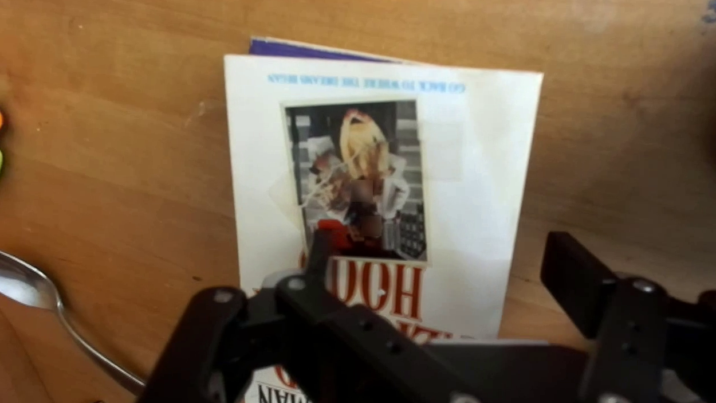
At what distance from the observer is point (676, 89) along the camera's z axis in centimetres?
15.0

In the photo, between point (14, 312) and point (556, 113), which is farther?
point (14, 312)

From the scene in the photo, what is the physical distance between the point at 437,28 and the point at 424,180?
6.9 centimetres

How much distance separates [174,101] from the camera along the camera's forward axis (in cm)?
21.8

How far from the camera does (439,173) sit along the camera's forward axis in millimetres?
138

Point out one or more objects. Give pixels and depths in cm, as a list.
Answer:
- spoon [20, 284]: 28.6 cm

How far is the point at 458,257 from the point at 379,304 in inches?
1.44

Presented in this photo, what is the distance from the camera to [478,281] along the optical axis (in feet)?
0.479

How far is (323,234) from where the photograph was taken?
15.0 centimetres

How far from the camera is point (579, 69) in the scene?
0.157 meters

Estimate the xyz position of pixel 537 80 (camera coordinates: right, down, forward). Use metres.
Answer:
(0.054, -0.036, 0.126)

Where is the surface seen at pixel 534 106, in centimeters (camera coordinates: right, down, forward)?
(5.3, -2.9, 12.7)

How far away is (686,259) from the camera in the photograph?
0.165m

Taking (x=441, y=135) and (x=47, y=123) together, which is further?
(x=47, y=123)

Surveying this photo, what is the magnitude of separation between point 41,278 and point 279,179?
0.230 meters

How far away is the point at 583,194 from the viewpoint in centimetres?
17.0

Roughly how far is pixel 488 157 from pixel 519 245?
0.223 ft
